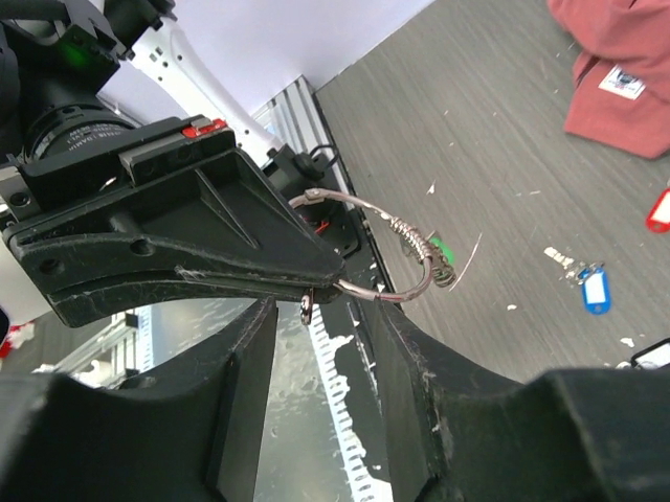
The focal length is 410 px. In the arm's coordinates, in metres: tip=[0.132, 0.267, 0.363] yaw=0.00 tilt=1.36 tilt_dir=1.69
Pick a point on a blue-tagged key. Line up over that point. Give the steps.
Blue-tagged key: at (597, 297)
Where the gripper would land: (501, 402)
Gap right in the picture ≈ 0.108 m
Gap up in the picture ≈ 0.090 m
Picture right, in the arm's axes = (cos(yaw), sin(yaw)) = (cos(0.00), sin(0.00)) = (1.000, 0.000)
Picture up, in the arm's axes = (-sin(yaw), cos(yaw)) = (0.000, 1.000)
Move = gap right * picture right + gap up * picture up = 0.108 * (1.000, 0.000) + 0.090 * (0.000, 1.000) = (0.108, 0.090) m
Goal = tip + move = (0.132, 0.267) + (0.108, 0.090) = (0.240, 0.357) m
Length of the move = sqrt(0.108^2 + 0.090^2) = 0.141 m
Lined up before the move (within 0.02 m)? 0.141 >= 0.02, so no
